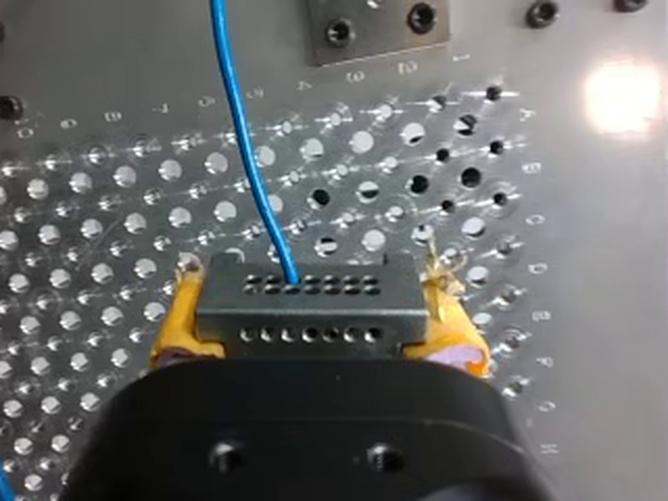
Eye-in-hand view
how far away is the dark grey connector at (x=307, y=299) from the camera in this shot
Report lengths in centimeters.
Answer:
11.7 cm
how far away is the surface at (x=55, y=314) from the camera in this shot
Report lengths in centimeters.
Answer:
28.1 cm
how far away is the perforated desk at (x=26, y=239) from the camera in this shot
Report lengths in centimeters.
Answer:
27.3 cm
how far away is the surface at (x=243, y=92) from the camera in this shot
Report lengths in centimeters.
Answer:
24.8 cm
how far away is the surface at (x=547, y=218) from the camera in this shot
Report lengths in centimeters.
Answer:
24.8 cm
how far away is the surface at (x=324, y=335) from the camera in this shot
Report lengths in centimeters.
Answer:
11.5 cm
